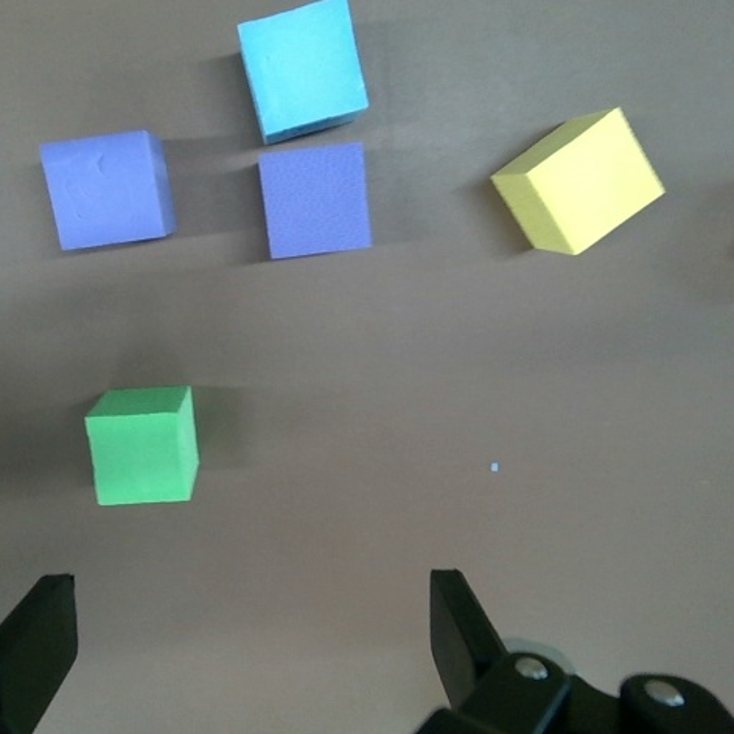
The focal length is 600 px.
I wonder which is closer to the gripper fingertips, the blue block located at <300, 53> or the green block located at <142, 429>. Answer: the green block
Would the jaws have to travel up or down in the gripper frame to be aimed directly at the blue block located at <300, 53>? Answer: up
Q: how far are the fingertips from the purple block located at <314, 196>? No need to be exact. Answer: 24 cm
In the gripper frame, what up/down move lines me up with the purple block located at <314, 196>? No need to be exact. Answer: 13 cm up
